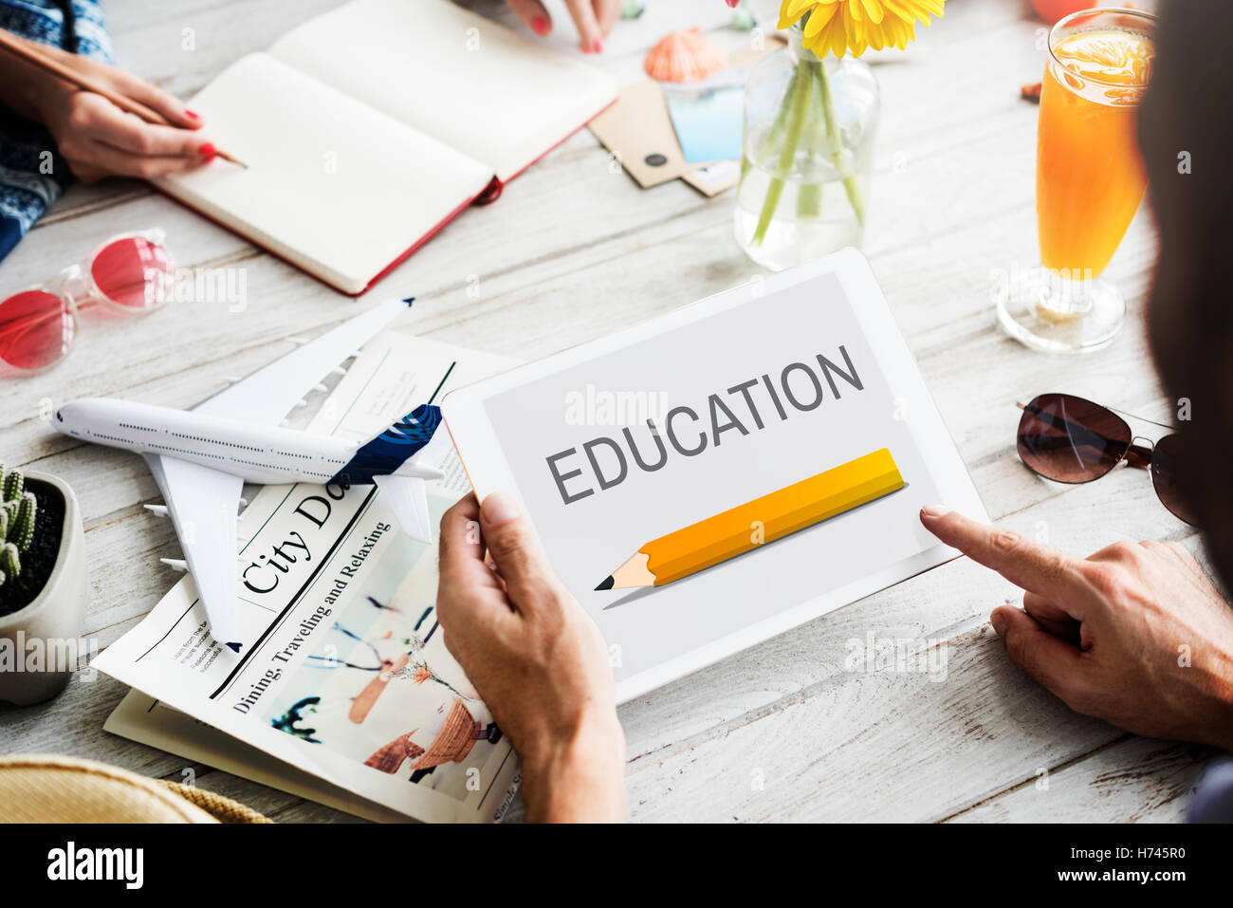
the glass vase at column 804, row 156 ↔ the toy airplane model at column 259, row 455 distance	377 millimeters
the blank notebook page at column 321, row 174 distance from viewpoint	863 millimeters
dist the point at column 1192, row 72 to the white digital tablet at column 724, row 464	312 millimeters
viewer distance to the white digital tablet	668 millimeters
distance from camera to the toy airplane model	709 millimeters
d(the point at column 249, row 394, the blank notebook page at column 321, row 174)	190 millimeters
